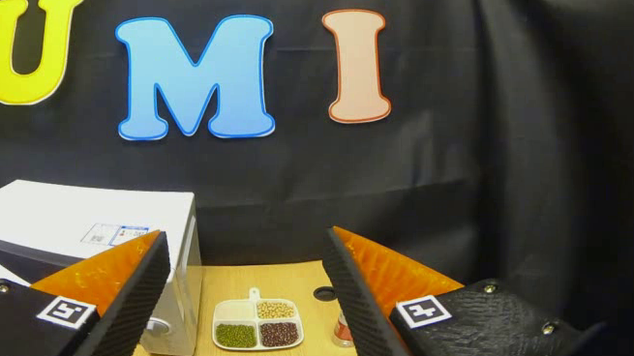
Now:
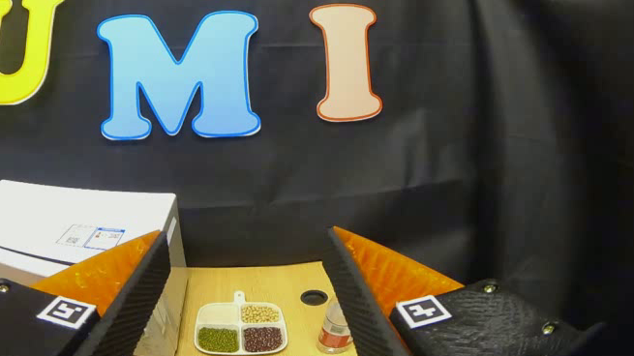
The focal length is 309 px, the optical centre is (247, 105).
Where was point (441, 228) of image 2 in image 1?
[447, 227]
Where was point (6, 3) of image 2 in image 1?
[21, 3]
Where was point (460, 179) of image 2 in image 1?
[465, 179]
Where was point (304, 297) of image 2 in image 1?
[317, 293]
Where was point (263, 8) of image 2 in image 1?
[278, 12]
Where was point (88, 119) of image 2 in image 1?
[105, 119]
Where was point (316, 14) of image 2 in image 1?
[328, 19]
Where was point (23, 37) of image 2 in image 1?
[40, 37]
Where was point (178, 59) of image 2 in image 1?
[195, 61]
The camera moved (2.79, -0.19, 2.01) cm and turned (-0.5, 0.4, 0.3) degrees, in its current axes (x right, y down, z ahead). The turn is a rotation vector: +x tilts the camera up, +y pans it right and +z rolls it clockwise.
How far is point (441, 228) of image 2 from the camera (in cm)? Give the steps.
Same point in image 1: (447, 227)
Lens distortion: too large to triangulate
Estimated depth: about 63.7 cm
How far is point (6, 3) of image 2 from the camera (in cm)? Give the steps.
Same point in image 1: (21, 3)
Lens distortion: too large to triangulate
Estimated depth: about 54.0 cm
